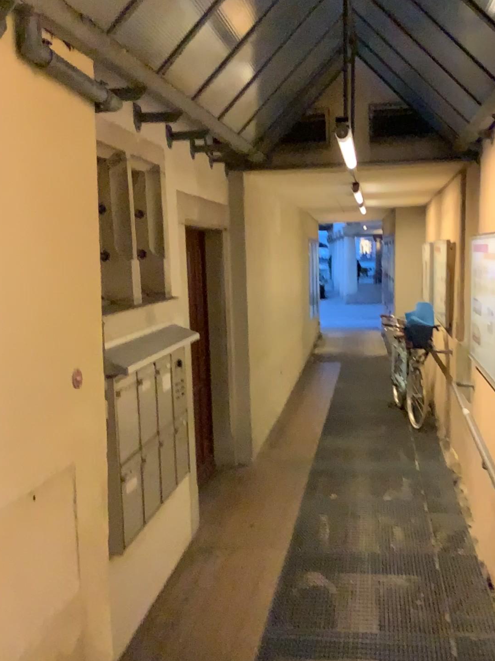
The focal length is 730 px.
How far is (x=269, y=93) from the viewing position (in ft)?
15.9

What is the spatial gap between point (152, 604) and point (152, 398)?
1.14 meters

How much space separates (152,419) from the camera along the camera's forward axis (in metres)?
3.82

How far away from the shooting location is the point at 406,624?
144 inches

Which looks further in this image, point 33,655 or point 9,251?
point 33,655

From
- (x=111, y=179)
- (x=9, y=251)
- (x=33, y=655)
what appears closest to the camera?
(x=9, y=251)

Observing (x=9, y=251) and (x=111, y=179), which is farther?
(x=111, y=179)

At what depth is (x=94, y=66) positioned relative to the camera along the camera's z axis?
8.96 feet

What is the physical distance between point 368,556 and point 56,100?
128 inches

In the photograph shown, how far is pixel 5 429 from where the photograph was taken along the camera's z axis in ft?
7.10

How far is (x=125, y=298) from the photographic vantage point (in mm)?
3832

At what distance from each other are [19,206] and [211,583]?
2.70 meters

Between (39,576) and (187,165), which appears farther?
(187,165)

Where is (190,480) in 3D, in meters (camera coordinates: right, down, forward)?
(-0.38, 1.00, 4.82)

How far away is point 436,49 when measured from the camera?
12.7 ft

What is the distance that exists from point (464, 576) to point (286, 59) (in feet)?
10.7

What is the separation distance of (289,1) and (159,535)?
9.64 feet

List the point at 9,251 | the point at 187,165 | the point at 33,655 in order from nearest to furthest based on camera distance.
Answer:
the point at 9,251, the point at 33,655, the point at 187,165

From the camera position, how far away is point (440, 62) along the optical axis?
3.96 meters

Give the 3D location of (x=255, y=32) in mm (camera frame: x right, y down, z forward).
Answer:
(43, -1541, 3825)

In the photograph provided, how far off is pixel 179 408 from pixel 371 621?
167cm

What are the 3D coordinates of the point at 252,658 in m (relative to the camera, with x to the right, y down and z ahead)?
(0.02, 1.56, 3.38)

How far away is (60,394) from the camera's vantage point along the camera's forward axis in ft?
8.29
